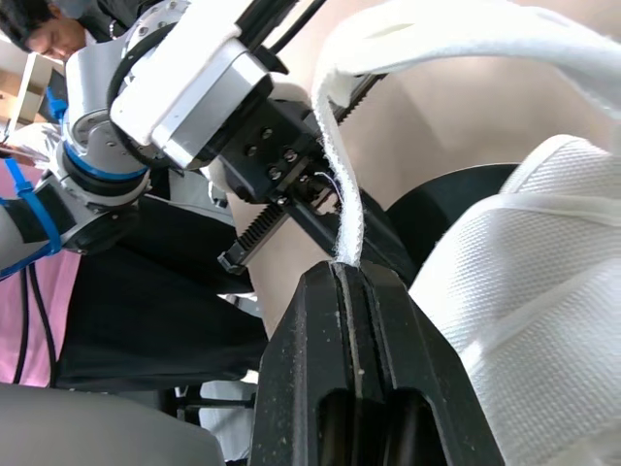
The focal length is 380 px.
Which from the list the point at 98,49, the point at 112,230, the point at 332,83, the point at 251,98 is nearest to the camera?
the point at 332,83

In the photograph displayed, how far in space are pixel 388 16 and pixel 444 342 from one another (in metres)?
0.063

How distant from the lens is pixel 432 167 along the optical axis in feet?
0.678

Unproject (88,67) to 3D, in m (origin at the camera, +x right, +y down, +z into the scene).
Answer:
(-0.126, -0.094, 0.212)

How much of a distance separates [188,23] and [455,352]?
11.3cm

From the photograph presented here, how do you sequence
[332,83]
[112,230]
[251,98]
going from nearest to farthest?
1. [332,83]
2. [251,98]
3. [112,230]

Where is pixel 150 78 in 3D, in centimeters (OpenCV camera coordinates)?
(-4.9, -4.7, 11.4)

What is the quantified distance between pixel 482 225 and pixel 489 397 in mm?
52

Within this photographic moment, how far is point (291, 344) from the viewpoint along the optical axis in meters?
0.064

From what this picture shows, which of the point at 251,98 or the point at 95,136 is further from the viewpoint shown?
the point at 95,136

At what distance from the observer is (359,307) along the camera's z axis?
69 mm

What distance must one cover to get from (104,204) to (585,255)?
0.948ft

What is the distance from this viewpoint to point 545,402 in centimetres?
8.7

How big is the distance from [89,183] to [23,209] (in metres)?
0.053

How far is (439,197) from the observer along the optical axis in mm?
162

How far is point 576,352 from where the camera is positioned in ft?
0.283

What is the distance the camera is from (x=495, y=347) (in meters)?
0.101

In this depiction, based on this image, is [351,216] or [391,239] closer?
[351,216]

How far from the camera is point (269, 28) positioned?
4.98 inches

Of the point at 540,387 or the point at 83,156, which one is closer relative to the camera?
the point at 540,387

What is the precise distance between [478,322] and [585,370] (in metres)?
0.029

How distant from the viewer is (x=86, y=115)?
0.684 ft

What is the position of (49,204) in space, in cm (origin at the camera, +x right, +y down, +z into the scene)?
(-19.1, -2.2, 27.4)
